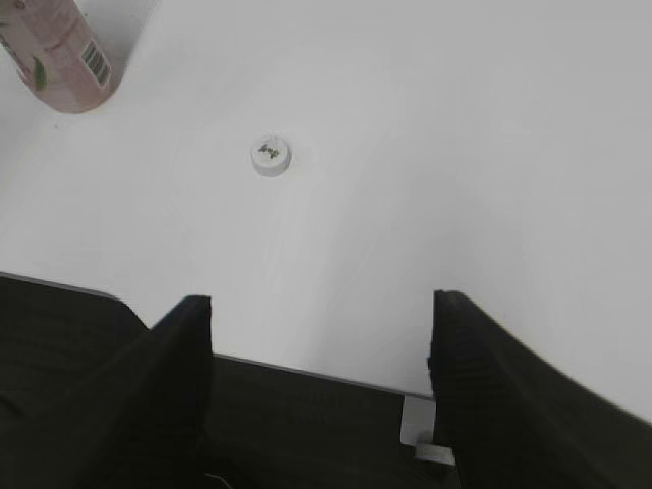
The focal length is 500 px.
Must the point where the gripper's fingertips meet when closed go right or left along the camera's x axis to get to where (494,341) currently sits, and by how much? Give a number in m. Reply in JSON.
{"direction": "right", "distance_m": 0.032}

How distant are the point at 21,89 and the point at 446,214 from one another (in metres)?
0.350

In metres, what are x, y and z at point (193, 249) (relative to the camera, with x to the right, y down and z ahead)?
(-0.095, 0.016, 0.349)

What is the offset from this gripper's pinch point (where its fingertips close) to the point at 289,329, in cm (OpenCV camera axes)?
(-2.4, 4.2, 20.6)

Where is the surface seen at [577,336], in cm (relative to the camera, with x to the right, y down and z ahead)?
(16.0, 7.1, 32.4)

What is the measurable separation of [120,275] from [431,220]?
0.718 feet

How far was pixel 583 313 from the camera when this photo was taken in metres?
0.330

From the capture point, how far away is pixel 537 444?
0.221 feet

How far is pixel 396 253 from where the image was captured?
0.348 meters

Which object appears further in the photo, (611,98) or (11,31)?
(611,98)

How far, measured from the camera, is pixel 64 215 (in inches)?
14.17

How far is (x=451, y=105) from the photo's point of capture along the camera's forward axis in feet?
1.308

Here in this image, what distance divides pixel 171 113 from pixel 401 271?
0.715 feet

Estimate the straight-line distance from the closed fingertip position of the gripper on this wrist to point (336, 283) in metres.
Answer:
0.219

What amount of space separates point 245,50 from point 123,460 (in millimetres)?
397

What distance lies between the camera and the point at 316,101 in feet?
1.315

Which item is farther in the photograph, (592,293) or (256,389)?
(256,389)

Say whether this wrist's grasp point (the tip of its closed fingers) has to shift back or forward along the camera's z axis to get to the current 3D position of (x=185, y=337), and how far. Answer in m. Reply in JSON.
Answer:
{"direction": "back", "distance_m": 0.022}

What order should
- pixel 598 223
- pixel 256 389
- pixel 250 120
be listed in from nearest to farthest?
pixel 598 223
pixel 250 120
pixel 256 389

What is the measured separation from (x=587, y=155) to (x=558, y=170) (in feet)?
0.089

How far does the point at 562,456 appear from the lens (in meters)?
0.061

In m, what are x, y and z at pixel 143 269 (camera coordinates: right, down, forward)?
(-0.127, 0.030, 0.343)

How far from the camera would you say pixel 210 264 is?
345 millimetres

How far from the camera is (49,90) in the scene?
37.2 centimetres

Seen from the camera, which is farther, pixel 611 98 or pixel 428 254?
pixel 611 98

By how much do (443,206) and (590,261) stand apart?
10.5 centimetres

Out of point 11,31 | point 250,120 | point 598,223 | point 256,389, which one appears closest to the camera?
point 11,31
